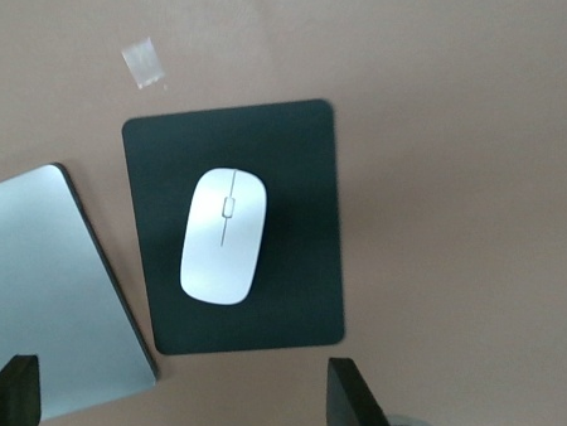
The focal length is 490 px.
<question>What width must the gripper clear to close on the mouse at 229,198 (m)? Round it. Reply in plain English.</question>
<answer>The width across the mouse at 229,198 works out to 0.06 metres.</answer>
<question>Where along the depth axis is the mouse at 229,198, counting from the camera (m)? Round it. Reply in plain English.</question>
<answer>The estimated depth of the mouse at 229,198 from the camera is 0.38 metres.</answer>
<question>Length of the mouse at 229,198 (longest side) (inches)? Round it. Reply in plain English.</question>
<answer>End to end, the mouse at 229,198 spans about 4 inches.</answer>
